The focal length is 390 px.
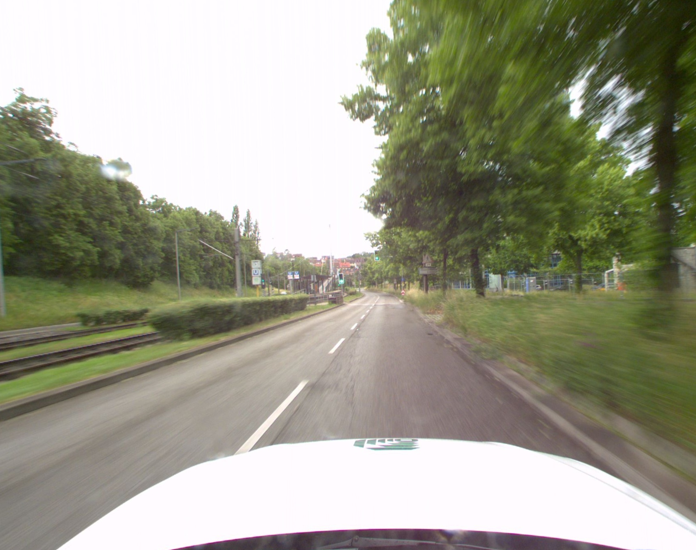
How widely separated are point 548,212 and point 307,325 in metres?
11.0

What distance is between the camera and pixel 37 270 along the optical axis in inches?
1496

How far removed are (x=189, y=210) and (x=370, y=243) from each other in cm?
5402

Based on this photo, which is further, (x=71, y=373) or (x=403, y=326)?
(x=403, y=326)

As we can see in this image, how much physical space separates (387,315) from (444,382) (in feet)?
57.8

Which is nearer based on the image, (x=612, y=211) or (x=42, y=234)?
(x=612, y=211)

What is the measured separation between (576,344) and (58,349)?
15013 mm

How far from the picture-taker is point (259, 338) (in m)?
13.4

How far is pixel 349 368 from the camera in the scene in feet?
25.9

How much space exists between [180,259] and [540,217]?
60785 millimetres

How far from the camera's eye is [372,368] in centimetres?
771

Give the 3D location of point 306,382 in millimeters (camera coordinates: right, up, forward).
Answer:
(-669, -1811, 6750)

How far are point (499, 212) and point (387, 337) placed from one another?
5.22 m

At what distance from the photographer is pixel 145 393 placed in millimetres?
6331

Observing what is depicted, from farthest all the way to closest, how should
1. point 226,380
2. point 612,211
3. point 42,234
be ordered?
point 42,234, point 612,211, point 226,380

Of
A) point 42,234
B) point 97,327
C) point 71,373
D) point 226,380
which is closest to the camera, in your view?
point 226,380

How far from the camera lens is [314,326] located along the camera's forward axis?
17.5 meters

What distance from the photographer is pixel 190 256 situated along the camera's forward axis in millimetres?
73630

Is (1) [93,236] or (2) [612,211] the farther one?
(1) [93,236]

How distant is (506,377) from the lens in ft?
19.7

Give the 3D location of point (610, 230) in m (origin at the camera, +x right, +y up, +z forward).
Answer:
(17.89, 2.99, 25.47)

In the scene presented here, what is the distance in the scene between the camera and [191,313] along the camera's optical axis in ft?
42.2

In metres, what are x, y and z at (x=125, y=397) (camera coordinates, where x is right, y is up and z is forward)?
(-3.33, -1.83, 6.23)
